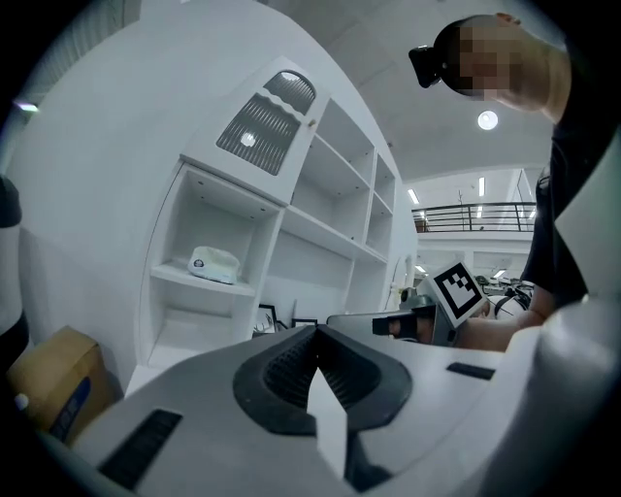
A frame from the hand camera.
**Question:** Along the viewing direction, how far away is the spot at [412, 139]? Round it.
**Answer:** Close to 342 cm.

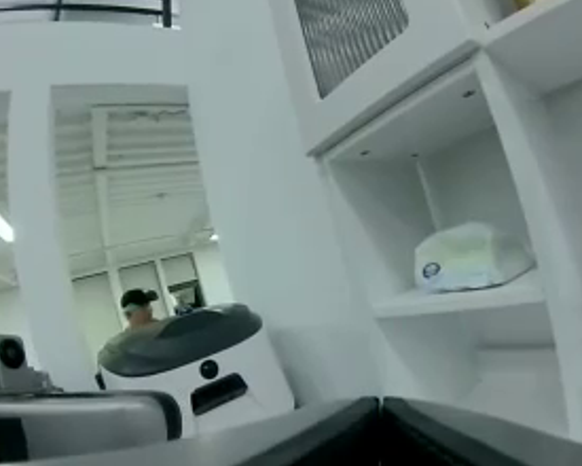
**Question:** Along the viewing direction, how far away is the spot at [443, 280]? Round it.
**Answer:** Close to 37 cm.

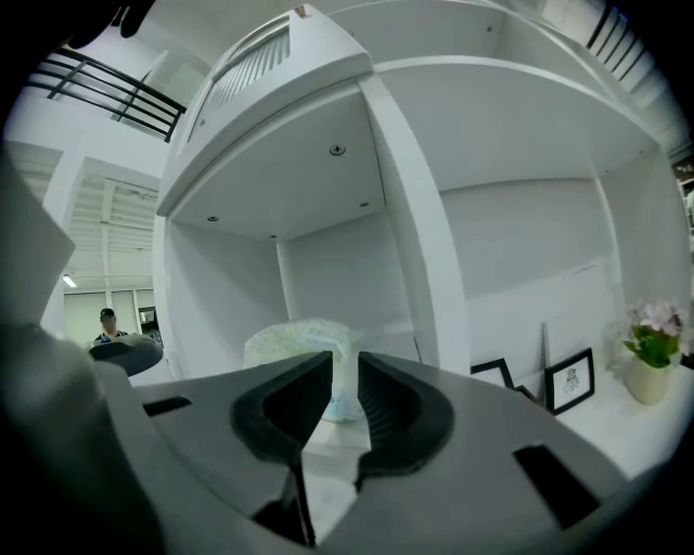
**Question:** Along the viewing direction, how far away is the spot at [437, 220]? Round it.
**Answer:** Close to 7 cm.

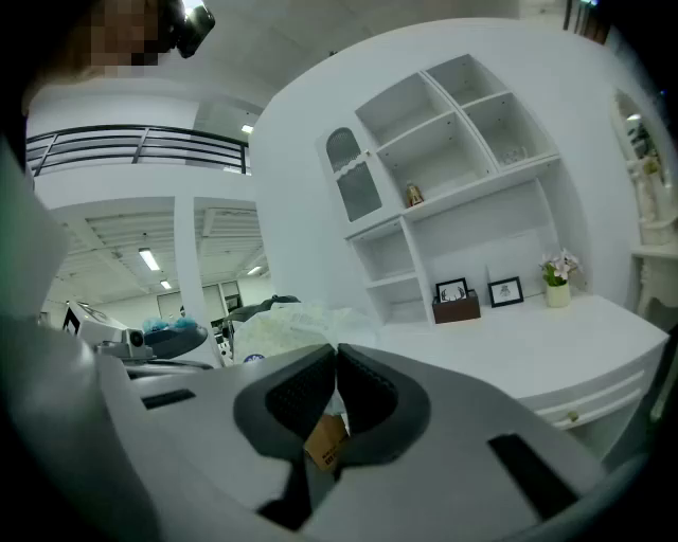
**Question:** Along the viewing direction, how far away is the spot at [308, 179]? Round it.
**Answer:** Close to 125 cm.

